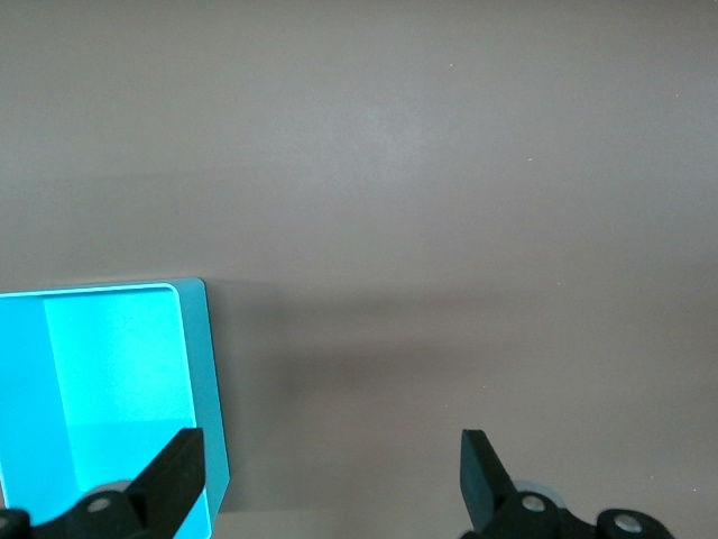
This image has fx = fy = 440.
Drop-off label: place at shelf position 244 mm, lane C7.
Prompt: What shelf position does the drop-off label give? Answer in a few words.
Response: 244 mm

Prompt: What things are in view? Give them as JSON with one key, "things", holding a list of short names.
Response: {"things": ["bright blue open bin", "two black gripper fingers", "plain grey surface"]}

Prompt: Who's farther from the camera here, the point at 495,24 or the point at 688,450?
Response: point at 688,450

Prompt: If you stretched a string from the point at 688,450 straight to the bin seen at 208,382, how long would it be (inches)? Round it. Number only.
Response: 26

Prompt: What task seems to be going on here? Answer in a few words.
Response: Unclear; an open gripper is near a bin

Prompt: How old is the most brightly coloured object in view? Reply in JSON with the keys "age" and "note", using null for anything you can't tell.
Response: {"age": null, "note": "The photo doesn't show how old it is, so I can't tell."}

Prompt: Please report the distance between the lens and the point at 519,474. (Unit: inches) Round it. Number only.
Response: 24

